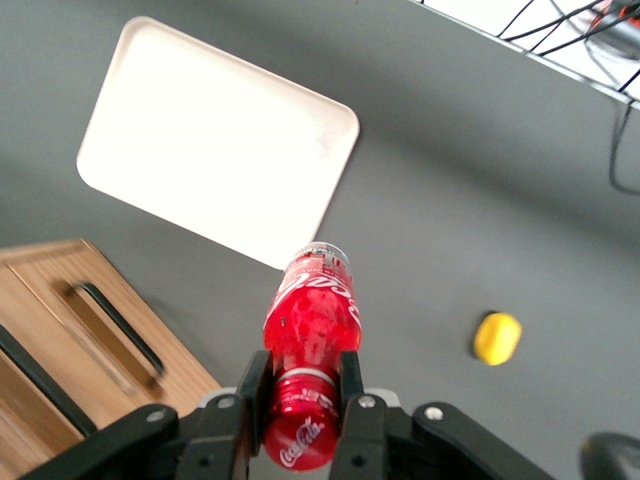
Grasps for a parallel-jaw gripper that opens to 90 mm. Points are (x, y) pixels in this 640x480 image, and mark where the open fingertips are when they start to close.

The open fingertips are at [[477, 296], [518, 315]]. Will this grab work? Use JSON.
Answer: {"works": false, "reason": "slips"}

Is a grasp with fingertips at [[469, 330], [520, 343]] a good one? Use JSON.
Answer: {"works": true}

